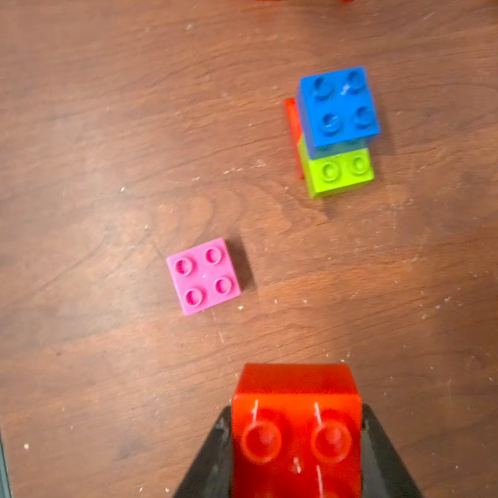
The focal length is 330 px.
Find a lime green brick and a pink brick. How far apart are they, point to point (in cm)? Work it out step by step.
Lime green brick: pixel (339, 173), depth ~ 16.8 cm
Pink brick: pixel (202, 266), depth ~ 17.9 cm
Difference in the image plane ~ 8.5 cm
Depth difference = 17.9 - 16.8 = 1.1 cm
Total distance = sqrt(difference in the image plane**2 + depth difference**2) = sqrt(8.5**2 + 1.1**2) = 8.6 cm
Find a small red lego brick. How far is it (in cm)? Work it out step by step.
Pixel: (297, 403)
Edges: (234, 450), (360, 450)
Apparent span = 360 - 234 = 126 px
True span ~ 3.0 cm
Depth = focal length * true span / apparent span = 330 * 3.0 / 126 = 7.9 cm
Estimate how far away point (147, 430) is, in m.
0.19
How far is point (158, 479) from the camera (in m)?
0.19
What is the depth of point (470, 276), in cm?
21.7
